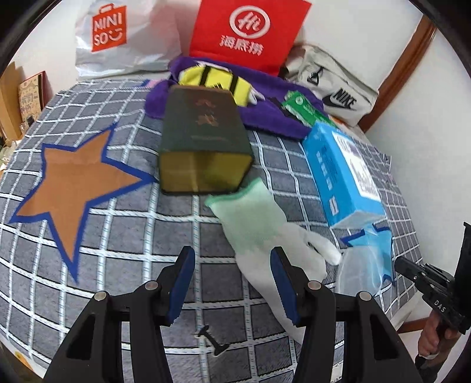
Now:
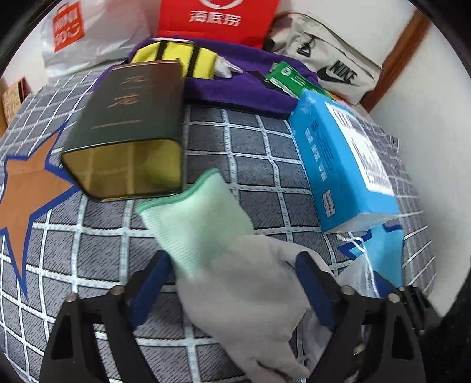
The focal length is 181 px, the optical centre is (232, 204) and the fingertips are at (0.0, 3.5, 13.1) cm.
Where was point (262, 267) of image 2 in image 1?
[295, 244]
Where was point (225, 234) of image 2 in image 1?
[271, 223]
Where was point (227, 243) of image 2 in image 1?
[273, 230]
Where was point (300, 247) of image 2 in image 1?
[317, 235]
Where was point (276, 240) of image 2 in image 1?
[303, 229]
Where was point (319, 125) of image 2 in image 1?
[327, 150]
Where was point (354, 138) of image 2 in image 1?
[352, 160]
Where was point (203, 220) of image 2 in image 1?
[256, 212]
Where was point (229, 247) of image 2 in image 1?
[274, 232]
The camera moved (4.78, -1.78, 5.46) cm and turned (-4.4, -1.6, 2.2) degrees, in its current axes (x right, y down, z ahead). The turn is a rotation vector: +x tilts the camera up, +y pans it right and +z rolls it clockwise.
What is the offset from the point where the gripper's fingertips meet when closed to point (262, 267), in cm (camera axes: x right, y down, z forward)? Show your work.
Match in image 1: (295, 244)
Lens distortion: small
Without the rotation = (295, 244) rotated by (4.4, 1.6, -2.2) degrees = (301, 227)
Disparity in y = 227 − 267 = -40 px
Pixels from centre = 227 − 204 = 23 px
Depth = (focal length × move down − pixels from centre × move ahead) / disparity = (181 × (-1.78) − 23 × 5.46) / (-40) = (-322.18 − 125.58) / (-40) = -447.76 / (-40) = 11.2 cm
Right of the camera ≈ 2.0 cm
Down from the camera ≈ 4.1 cm
From the fingertips = (right, down, depth) − fingertips = (2.0, 4.1, 11.2) − (0.0, 3.5, 13.1) = (2.0, 0.6, -1.9) cm
Between the fingers? yes
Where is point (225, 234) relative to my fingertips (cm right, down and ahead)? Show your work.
Match in image 1: (271, 223)
Lens distortion: small
Without the rotation = (271, 223) rotated by (4.4, 1.6, -2.2) degrees = (277, 208)
Disparity in x = 277 − 225 = 52 px
Pixels from centre = 277 − 232 = 45 px
Depth = (focal length × move right − pixels from centre × move ahead) / disparity = (181 × 4.78 − 45 × 5.46) / 52 = (865.18 − 245.7) / 52 = 619.48 / 52 = 11.9 cm
Right of the camera = (x − centre x) × depth / focal length = (225 − 232) × 11.9 / 181 = -0.5 cm
Down from the camera = (y − centre y) × depth / focal length = (234 − 204) × 11.9 / 181 = 2.0 cm
From the fingertips = (right, down, depth) − fingertips = (-0.5, 2.0, 11.9) − (0.0, 3.5, 13.1) = (-0.5, -1.5, -1.2) cm
Between the fingers? maybe
